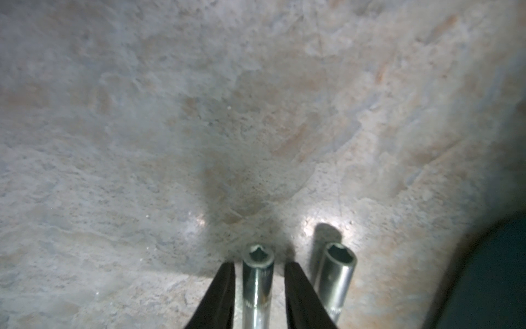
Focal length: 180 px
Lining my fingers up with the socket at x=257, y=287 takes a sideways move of 1 mm left.
